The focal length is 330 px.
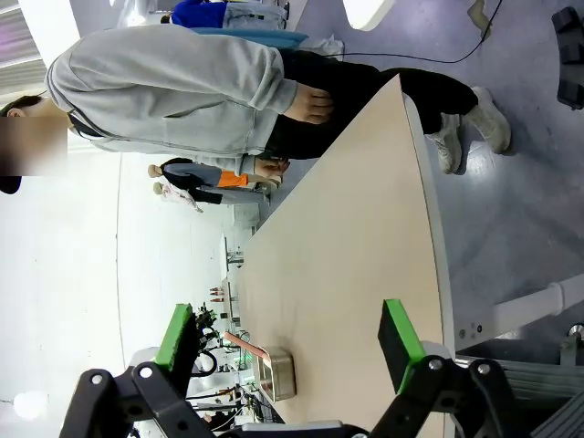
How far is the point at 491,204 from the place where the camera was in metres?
1.16

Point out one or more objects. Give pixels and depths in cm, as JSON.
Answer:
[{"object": "pan", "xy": [278, 374], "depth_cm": 70.8}, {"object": "table", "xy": [356, 247], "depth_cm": 44.7}]

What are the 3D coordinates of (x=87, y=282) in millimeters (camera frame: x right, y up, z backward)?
(-3519, -985, -4852)

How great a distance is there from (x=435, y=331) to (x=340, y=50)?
2.52m

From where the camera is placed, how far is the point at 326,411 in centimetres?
54.3

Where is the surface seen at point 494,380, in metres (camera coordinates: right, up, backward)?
(0.062, -0.048, -0.081)

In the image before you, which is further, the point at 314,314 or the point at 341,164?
the point at 314,314

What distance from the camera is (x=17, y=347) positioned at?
13.330 ft

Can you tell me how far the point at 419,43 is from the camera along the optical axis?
1.47 m

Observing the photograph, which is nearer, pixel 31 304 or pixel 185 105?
pixel 185 105

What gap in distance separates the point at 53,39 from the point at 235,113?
468.3 centimetres

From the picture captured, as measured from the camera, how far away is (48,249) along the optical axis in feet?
15.45

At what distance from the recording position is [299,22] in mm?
3254

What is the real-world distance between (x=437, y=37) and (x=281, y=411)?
1.71m

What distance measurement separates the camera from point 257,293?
44.98 inches

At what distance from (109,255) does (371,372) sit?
18.829 ft

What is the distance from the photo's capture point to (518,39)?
91.0cm
